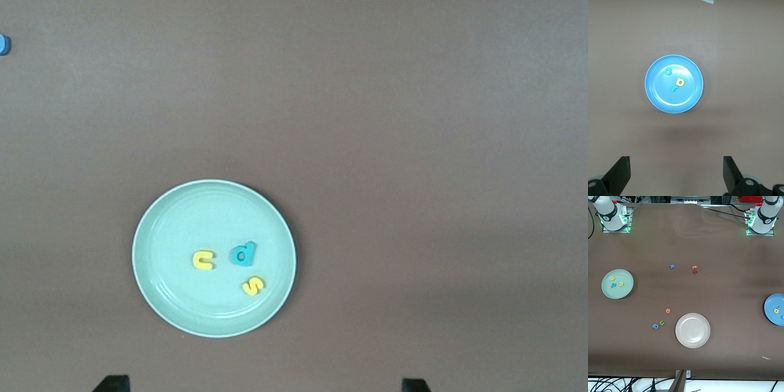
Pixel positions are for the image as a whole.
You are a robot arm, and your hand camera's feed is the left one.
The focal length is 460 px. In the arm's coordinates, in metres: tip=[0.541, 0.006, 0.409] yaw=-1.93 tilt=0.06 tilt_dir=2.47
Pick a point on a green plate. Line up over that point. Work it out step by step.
Green plate: at (215, 258)
Where the gripper would land: (294, 211)
Gap right in the image ~ -0.100 m
Gap up in the image ~ -0.058 m
Image right, in the arm's axes = (cos(yaw), sin(yaw)) = (cos(-1.93), sin(-1.93)) = (-0.352, -0.936)
Image up, in the arm's axes = (-sin(yaw), cos(yaw)) = (0.936, -0.352)
Move = gap right * image right + gap up * image up = -0.100 * (-0.352, -0.936) + (-0.058) * (0.936, -0.352) = (-0.019, 0.114) m
Target = tip + move = (0.541, 0.006) + (-0.019, 0.114) = (0.522, 0.120) m
Distance to move = sqrt((-0.019)**2 + 0.114**2) = 0.116 m
Lined up before the move (within 0.02 m)? 0.116 >= 0.02, so no
